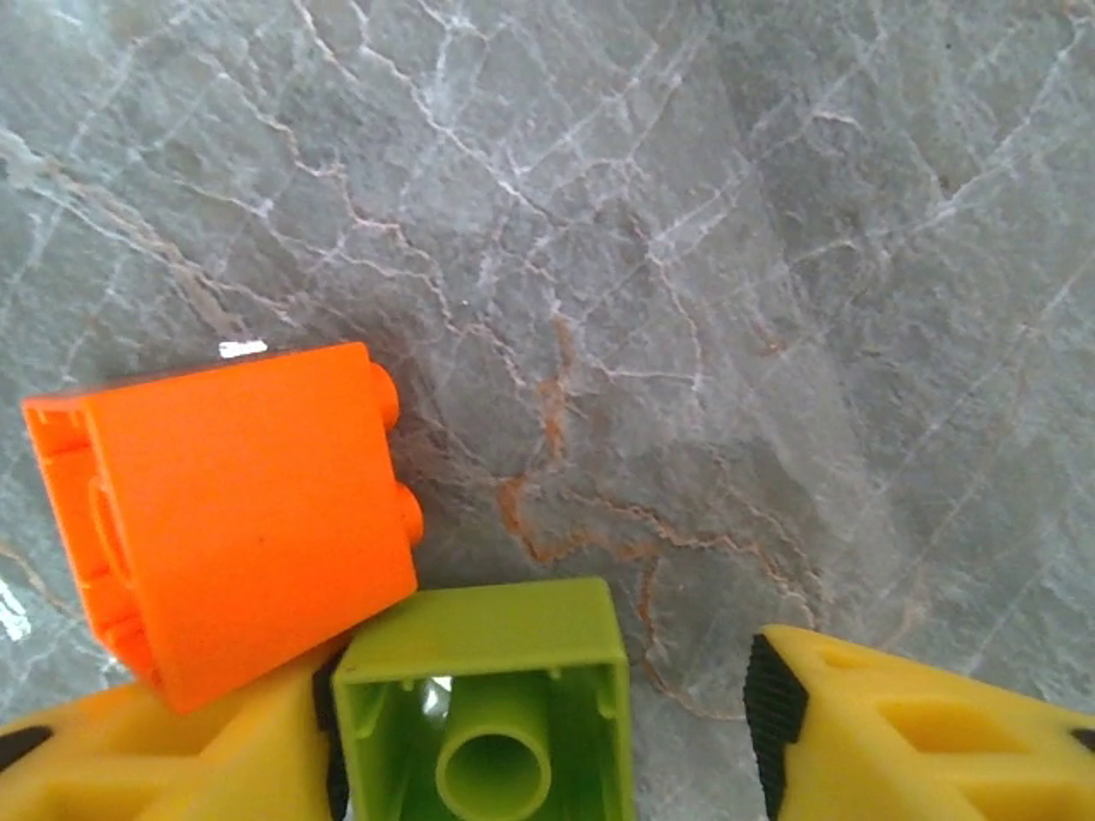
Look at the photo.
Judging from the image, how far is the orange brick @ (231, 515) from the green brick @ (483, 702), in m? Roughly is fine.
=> 0.04m
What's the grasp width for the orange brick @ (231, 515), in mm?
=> 41mm
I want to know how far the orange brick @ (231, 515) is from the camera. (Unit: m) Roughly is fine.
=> 0.07m
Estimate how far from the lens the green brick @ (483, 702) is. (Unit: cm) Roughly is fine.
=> 8cm
